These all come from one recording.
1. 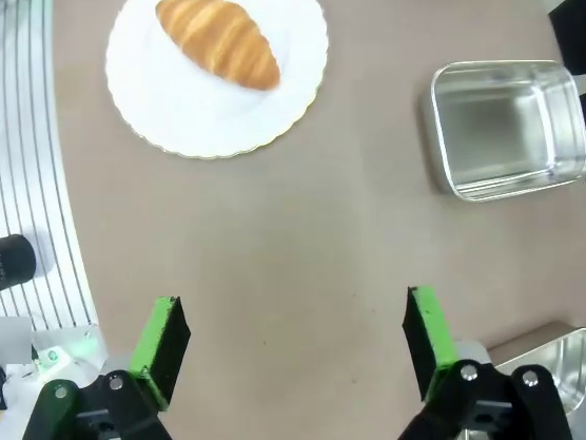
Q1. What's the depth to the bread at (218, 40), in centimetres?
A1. 31.4 centimeters

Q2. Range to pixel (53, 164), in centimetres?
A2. 49.7 centimeters

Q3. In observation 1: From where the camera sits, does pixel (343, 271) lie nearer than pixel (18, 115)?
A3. yep

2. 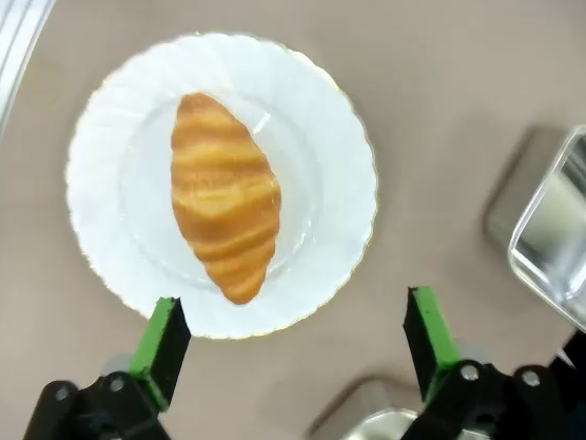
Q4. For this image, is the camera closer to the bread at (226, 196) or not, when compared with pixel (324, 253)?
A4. yep

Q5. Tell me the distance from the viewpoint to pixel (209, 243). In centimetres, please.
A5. 23.1 centimeters

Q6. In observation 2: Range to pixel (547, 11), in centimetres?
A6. 23.6 centimeters

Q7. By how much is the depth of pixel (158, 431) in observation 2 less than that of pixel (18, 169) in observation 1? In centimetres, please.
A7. 42.4 centimeters

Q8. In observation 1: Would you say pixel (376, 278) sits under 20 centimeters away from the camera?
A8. nope

